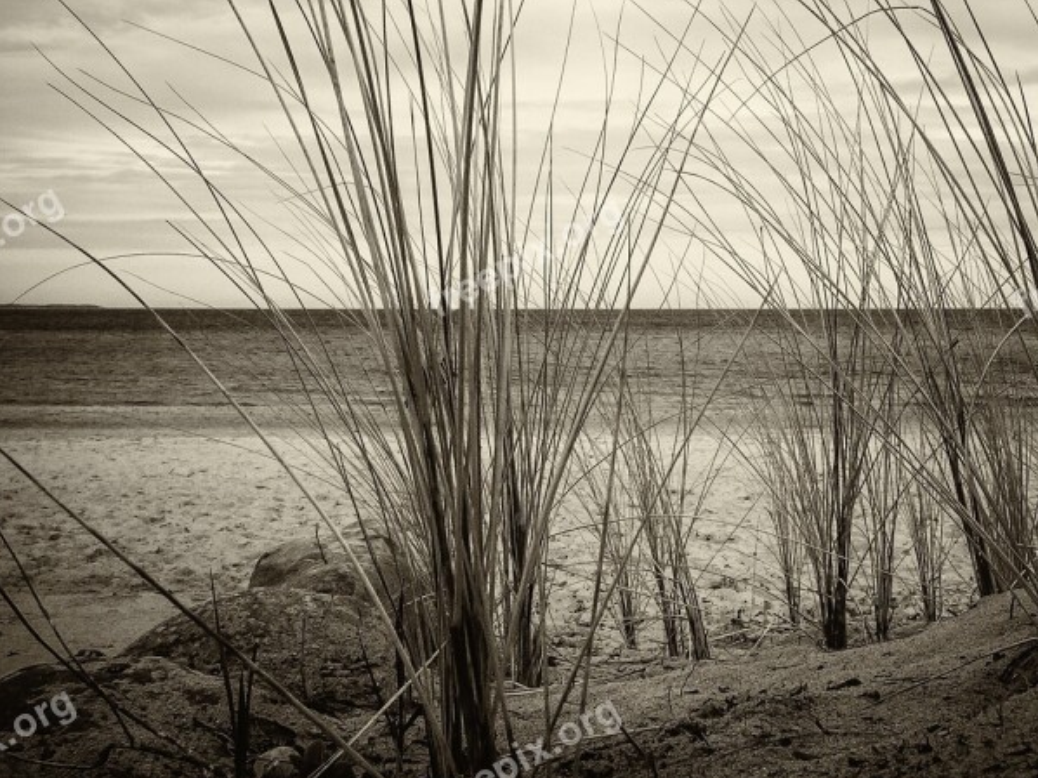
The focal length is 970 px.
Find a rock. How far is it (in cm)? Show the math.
Position in the image: (290, 645)
Opposite edges: (141, 638), (391, 659)
Apparent size = √((391 − 141)² + (659 − 638)²) = 251 px
True size ≈ 42.0 cm
Distance from the camera = focal length × true size ÷ apparent size = 970 × 42.0 ÷ 251 = 162.3 cm
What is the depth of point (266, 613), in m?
1.671
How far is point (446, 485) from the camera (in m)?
0.906
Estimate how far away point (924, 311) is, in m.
1.572
